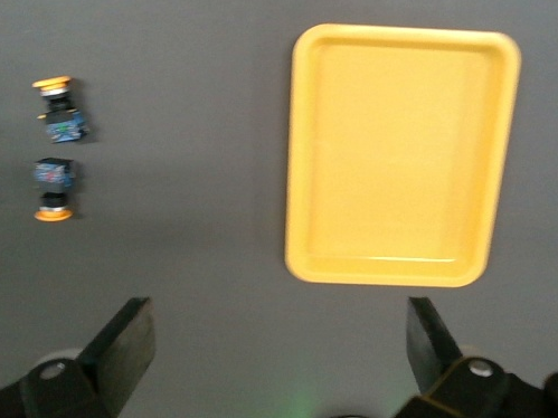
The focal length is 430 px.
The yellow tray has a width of 26.6 centimetres.
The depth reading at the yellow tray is 54.6 centimetres.
